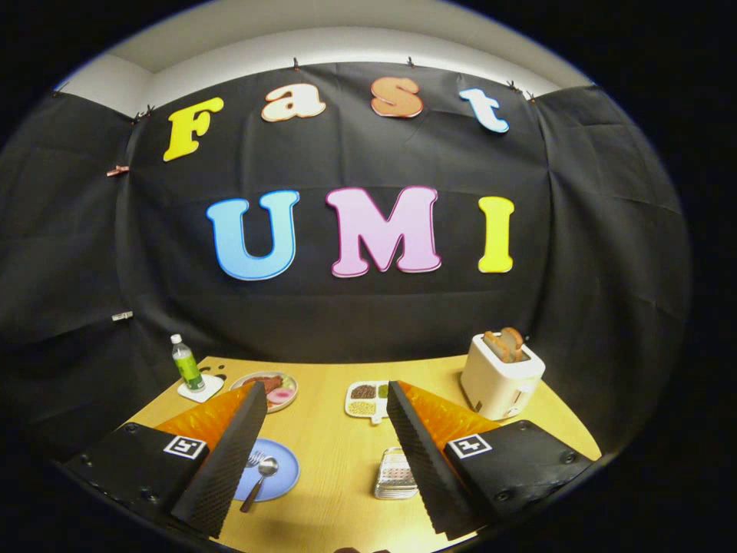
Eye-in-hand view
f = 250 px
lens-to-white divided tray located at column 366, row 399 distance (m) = 0.563
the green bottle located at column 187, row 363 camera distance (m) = 0.529
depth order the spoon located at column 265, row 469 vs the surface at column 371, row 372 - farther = surface at column 371, row 372
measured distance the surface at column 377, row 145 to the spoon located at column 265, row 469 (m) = 1.028
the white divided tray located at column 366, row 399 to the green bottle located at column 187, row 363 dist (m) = 0.508
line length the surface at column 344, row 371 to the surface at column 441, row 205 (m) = 0.683
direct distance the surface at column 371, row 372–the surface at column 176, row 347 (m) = 0.592
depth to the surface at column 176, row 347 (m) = 0.526
